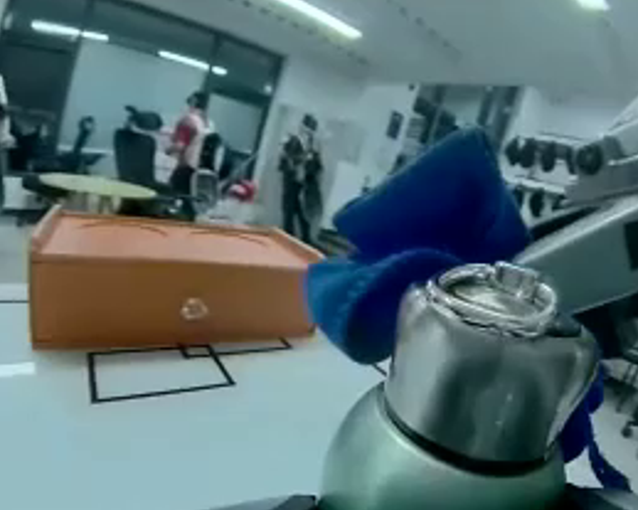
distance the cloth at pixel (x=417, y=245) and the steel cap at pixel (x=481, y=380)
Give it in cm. 6.7
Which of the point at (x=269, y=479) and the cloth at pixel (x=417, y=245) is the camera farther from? point at (x=269, y=479)
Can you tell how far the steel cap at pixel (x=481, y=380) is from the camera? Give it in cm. 5.8
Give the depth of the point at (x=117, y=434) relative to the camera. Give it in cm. 19.8
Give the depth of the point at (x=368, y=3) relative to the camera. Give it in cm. 355.0
